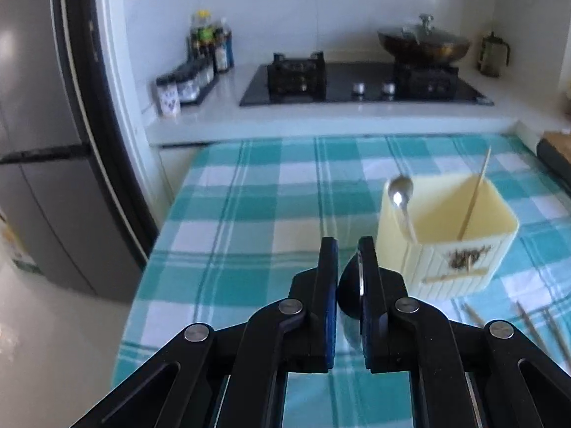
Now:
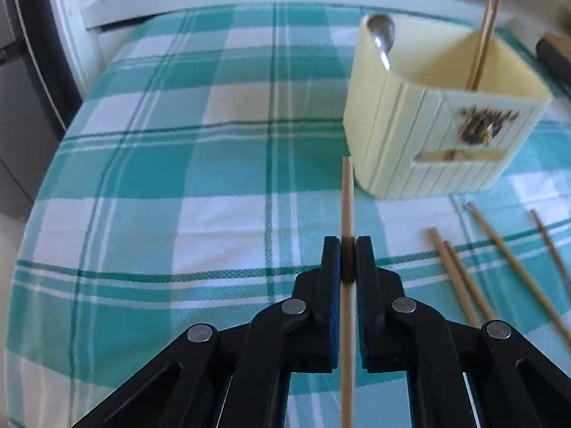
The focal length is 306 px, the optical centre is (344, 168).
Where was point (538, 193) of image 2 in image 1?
[525, 288]
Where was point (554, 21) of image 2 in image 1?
[557, 109]
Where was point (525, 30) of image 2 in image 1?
[527, 132]
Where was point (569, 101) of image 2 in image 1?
[564, 195]
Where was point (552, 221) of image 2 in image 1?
[536, 307]
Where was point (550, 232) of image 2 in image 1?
[532, 316]
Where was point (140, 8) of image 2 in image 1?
[199, 134]
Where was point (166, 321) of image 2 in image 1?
hidden
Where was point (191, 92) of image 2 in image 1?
[259, 225]
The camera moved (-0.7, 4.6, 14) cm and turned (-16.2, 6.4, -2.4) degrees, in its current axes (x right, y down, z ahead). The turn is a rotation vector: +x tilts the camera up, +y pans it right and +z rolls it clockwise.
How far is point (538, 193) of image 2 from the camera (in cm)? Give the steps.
Same point in image 1: (525, 288)
Lens distortion: too large to triangulate
Depth ≈ 31.3 cm
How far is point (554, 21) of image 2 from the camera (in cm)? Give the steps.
Same point in image 1: (557, 109)
Lens distortion: too large to triangulate
Depth ≈ 70.7 cm
